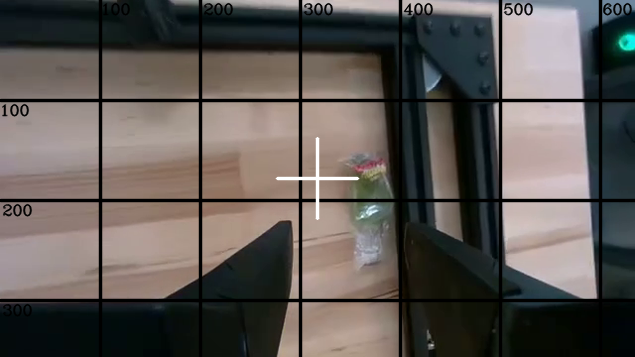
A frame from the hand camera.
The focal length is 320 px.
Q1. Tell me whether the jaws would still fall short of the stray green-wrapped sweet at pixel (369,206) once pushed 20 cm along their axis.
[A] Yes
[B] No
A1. [B] No

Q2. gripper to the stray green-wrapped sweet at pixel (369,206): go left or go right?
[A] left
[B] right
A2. [B] right

